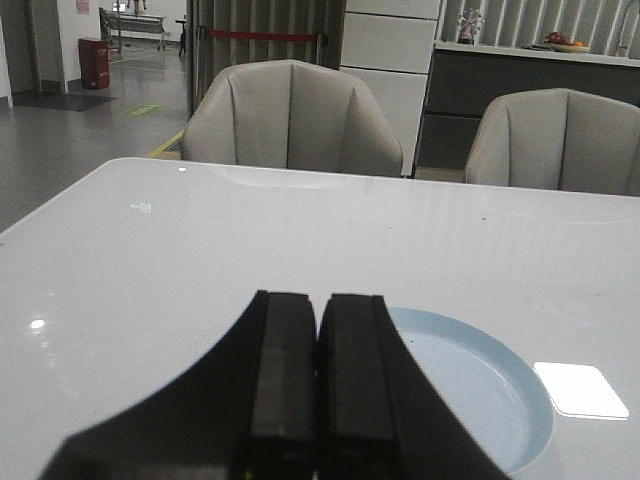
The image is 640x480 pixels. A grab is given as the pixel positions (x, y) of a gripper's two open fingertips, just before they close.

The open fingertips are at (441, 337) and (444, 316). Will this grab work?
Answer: Yes

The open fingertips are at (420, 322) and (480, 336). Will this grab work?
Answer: No

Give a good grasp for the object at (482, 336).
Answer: [[438, 343], [461, 317]]

